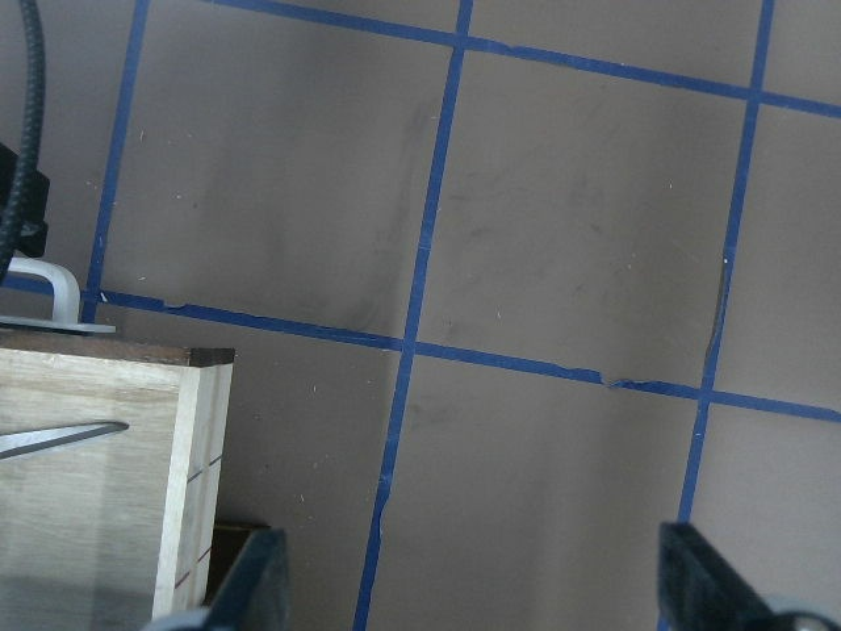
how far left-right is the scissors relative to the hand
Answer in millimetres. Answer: left: 246 mm
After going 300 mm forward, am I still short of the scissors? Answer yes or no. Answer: no
